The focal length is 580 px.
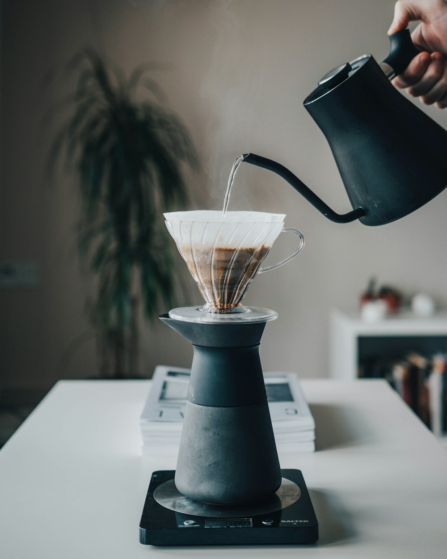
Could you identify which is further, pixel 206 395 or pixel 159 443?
pixel 159 443

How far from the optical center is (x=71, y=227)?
2.94m

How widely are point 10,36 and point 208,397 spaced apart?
277 centimetres

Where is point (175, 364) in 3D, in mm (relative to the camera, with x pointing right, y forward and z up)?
(-253, 3027, -445)

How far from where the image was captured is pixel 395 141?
27.3 inches

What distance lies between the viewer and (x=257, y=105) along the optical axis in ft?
9.72

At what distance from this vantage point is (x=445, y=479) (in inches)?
31.0

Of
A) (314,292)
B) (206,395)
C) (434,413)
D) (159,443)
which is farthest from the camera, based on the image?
(314,292)

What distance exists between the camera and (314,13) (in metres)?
2.83

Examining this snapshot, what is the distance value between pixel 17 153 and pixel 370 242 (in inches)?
72.6

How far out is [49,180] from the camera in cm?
294

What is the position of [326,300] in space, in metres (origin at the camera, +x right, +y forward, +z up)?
(0.53, 2.99, -0.11)

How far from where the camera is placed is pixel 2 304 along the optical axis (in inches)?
117

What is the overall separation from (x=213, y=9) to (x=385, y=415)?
2.47 metres

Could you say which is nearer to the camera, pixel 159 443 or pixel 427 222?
pixel 159 443

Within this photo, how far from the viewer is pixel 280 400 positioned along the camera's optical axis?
1.03 m

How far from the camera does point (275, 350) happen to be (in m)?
3.02

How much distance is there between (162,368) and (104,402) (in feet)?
0.48

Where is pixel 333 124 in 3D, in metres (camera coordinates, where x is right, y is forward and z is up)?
(0.14, 0.72, 0.19)

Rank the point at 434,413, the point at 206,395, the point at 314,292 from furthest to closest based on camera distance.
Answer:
1. the point at 314,292
2. the point at 434,413
3. the point at 206,395

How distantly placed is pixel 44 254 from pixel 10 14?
119cm

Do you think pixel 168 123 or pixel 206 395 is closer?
pixel 206 395

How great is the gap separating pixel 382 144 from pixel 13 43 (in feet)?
8.85
